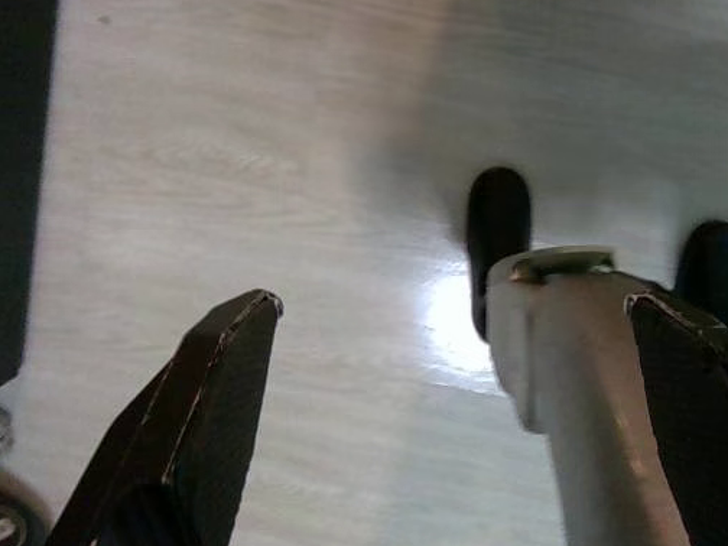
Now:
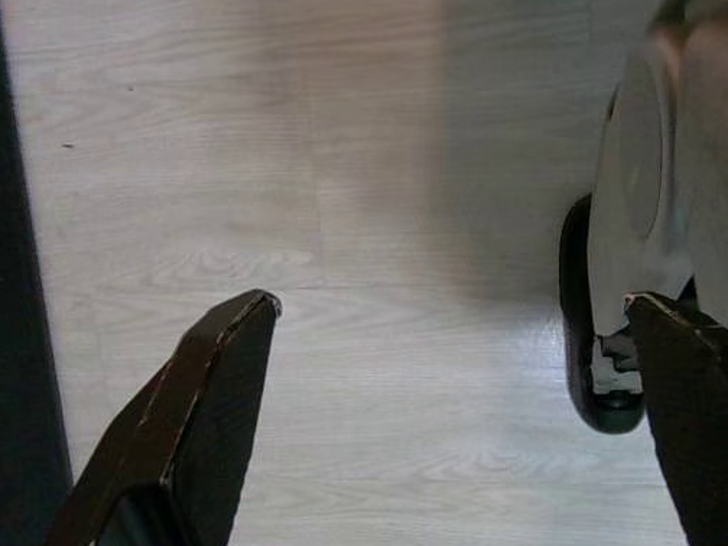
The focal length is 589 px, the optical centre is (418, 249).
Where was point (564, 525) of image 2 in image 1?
[440, 418]
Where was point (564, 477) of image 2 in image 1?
[449, 380]
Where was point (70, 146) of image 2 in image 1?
[107, 21]
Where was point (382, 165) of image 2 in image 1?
[371, 108]
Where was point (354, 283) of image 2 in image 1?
[325, 195]
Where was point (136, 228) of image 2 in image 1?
[149, 107]
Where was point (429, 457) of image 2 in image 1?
[350, 346]
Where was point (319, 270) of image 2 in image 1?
[300, 179]
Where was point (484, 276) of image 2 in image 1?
[427, 213]
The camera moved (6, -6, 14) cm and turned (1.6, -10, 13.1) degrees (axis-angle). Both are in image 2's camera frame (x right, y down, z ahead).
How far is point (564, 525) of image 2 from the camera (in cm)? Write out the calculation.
Match in image 1: (440, 418)
Lens distortion: small
Without the rotation = (440, 418) rotated by (-1.6, 10, -13.1) degrees = (586, 419)
Disparity in y = 419 − 525 = -106 px
Pixels from centre = 419 − 249 = 170 px
Depth = (focal length × move down − pixels from centre × move ahead) ÷ disparity = (589 × (-6) − 170 × 14) ÷ (-106) = (-3534 − 2380) ÷ (-106) = -5914 ÷ (-106) = 55.8 cm
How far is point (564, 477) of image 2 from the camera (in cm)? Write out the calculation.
Match in image 1: (449, 380)
Lens distortion: small
Without the rotation = (449, 380) rotated by (-1.6, 10, -13.1) degrees = (586, 379)
Disparity in y = 379 − 477 = -98 px
Pixels from centre = 379 − 249 = 130 px
Depth = (focal length × move down − pixels from centre × move ahead) ÷ disparity = (589 × (-6) − 130 × 14) ÷ (-98) = (-3534 − 1820) ÷ (-98) = -5354 ÷ (-98) = 54.6 cm
